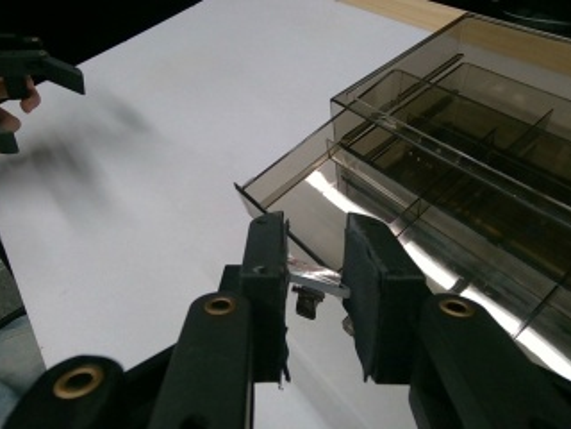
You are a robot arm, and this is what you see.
### How far back from the lens is pixel (555, 333) in centimetres?
20.7 centimetres.

### Give me the range from the camera to pixel (384, 172). [centimetres]
24.6 centimetres.

### Can you tell how far pixel (140, 222) is from the camera in centimetres?
35.3 centimetres.

### Is the separation between pixel (138, 360) and the camera under 20 centimetres? Yes or no?
No.

### Find the distance between pixel (341, 149) and the camera. [centimetres]
26.6 centimetres.

